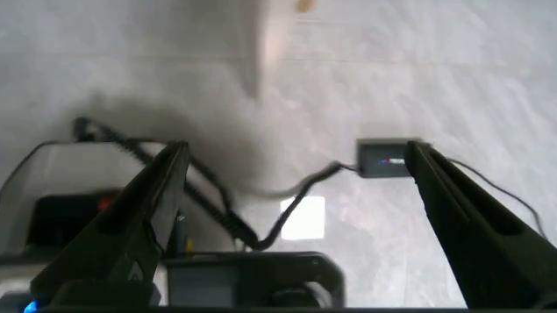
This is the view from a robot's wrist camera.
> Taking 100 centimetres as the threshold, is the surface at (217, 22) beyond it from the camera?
no
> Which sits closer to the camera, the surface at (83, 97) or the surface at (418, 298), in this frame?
the surface at (83, 97)
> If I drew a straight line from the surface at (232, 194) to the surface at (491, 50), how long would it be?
91.3 centimetres
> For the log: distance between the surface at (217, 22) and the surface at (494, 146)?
92.9 centimetres
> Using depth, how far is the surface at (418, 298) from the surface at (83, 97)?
116.5 centimetres
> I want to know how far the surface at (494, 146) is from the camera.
90.2 centimetres
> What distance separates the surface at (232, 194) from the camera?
85.3 centimetres
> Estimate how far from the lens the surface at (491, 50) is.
87.3 centimetres
